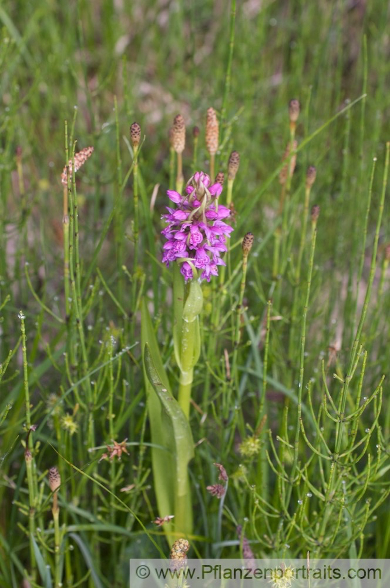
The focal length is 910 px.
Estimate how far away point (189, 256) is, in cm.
47.1
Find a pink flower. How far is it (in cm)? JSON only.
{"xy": [197, 228], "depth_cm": 45.8}
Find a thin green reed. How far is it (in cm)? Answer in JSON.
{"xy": [302, 349], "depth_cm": 47.0}
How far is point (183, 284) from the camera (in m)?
0.481
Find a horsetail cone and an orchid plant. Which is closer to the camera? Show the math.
Horsetail cone: at (211, 132), depth ≈ 52.5 cm
Orchid plant: at (189, 274), depth ≈ 46.9 cm
Comparison: 46.9 < 52.5
Answer: orchid plant
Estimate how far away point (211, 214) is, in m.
0.464
